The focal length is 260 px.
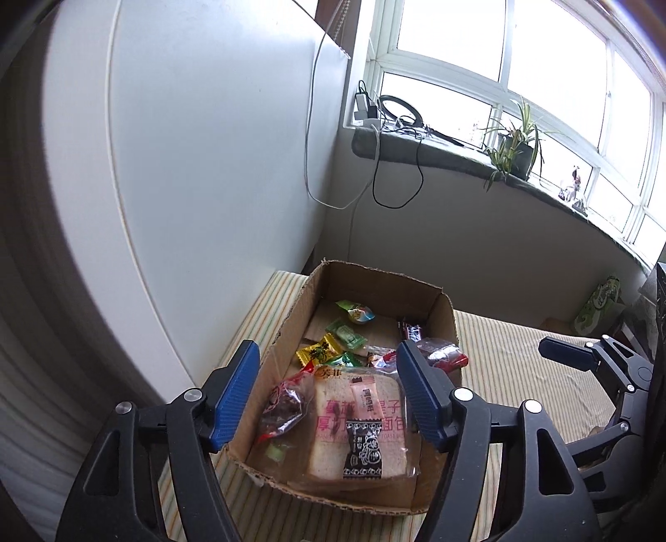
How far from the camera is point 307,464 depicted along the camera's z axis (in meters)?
0.156

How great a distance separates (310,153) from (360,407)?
1.340ft

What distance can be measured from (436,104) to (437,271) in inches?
38.46

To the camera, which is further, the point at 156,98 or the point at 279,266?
the point at 279,266

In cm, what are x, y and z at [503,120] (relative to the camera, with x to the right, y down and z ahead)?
(98.2, -87.5, 97.4)

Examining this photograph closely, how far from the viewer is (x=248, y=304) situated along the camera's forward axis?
0.324m

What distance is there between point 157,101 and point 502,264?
0.871 meters

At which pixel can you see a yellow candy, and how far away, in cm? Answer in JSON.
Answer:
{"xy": [319, 355], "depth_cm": 26.9}

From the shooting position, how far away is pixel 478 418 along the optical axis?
0.197 feet

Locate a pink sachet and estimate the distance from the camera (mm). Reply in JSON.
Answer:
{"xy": [366, 394], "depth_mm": 196}

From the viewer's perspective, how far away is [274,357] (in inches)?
8.52

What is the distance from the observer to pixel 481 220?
622 millimetres

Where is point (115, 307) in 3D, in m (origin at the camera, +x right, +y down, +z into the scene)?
(-0.113, 0.016, 0.101)

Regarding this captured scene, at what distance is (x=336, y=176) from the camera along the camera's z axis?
2.163ft

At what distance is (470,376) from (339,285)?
212 millimetres

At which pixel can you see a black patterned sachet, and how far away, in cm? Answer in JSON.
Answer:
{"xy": [363, 450], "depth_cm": 15.5}

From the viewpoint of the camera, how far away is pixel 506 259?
2.167ft

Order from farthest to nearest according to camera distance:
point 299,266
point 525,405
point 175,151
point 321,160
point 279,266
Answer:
point 299,266 → point 321,160 → point 279,266 → point 175,151 → point 525,405

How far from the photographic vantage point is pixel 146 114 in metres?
0.091
